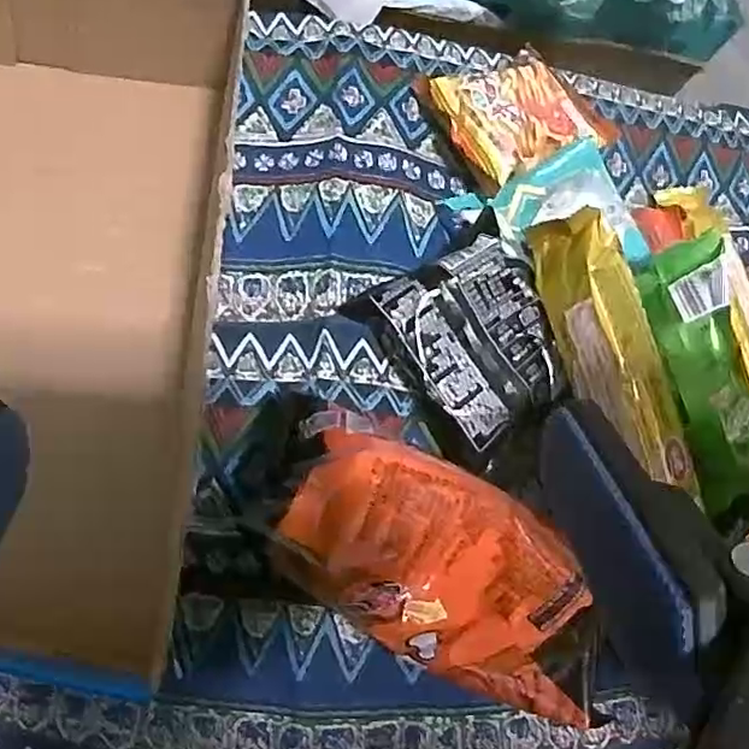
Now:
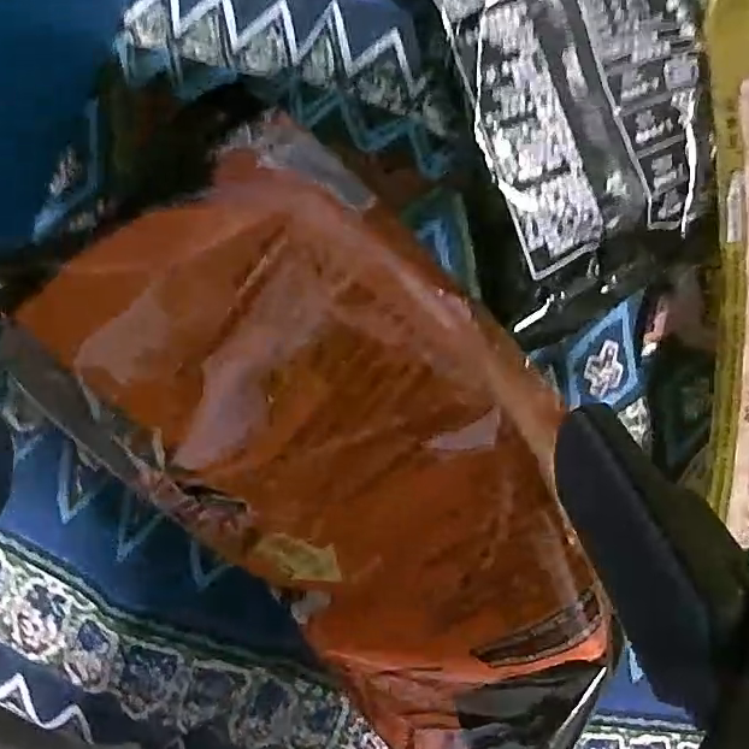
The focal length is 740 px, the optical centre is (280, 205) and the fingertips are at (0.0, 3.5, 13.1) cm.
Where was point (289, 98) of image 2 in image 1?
[314, 390]
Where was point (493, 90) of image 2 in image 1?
[431, 359]
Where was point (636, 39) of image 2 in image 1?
[500, 306]
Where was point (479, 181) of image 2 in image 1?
[433, 410]
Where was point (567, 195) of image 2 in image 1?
[485, 403]
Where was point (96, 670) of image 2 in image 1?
out of view
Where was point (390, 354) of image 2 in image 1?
[448, 498]
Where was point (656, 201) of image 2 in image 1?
[534, 389]
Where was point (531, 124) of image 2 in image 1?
[455, 371]
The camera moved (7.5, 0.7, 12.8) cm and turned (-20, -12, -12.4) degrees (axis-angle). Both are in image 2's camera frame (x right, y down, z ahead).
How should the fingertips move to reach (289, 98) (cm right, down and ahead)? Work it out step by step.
In image 1: (314, 390)
Lens distortion: small
Without the rotation = (314, 390) rotated by (20, 12, 12.4) degrees = (457, 150)
Shift in x = 457 - 289 = 168 px
Pixels from centre = 457 - 280 = 177 px
Depth = (focal length × move right - pixels from centre × move ahead) / shift = (740 × 7.5 - 177 × 12.8) / 168 = (5550 - 2265.6) / 168 = 3284.4 / 168 = 19.6 cm
Right of the camera = (x - centre x) × depth / focal length = (289 - 280) × 19.6 / 740 = 0.2 cm
Down from the camera = (y - centre y) × depth / focal length = (98 - 205) × 19.6 / 740 = -2.8 cm
From the fingertips = (right, down, depth) - fingertips = (0.2, -2.8, 19.6) - (0.0, 3.5, 13.1) = (0.2, -6.3, 6.5) cm
Would closing now pinch that exact spot? no
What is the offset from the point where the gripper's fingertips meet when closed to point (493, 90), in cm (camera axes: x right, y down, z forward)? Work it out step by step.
In image 1: (431, 359)
Lens distortion: small
Without the rotation = (431, 359) rotated by (20, 12, 12.4) degrees = (587, 148)
Shift in x = 587 - 493 = 94 px
Pixels from centre = 587 - 280 = 307 px
Depth = (focal length × move right - pixels from centre × move ahead) / shift = (740 × 7.5 - 307 × 12.8) / 94 = (5550 - 3929.6) / 94 = 1620.4 / 94 = 17.2 cm
Right of the camera ≈ 5.1 cm
Down from the camera ≈ -2.8 cm
From the fingertips = (right, down, depth) - fingertips = (5.1, -2.8, 17.2) - (0.0, 3.5, 13.1) = (5.1, -6.3, 4.1) cm
Would closing now pinch that exact spot? no
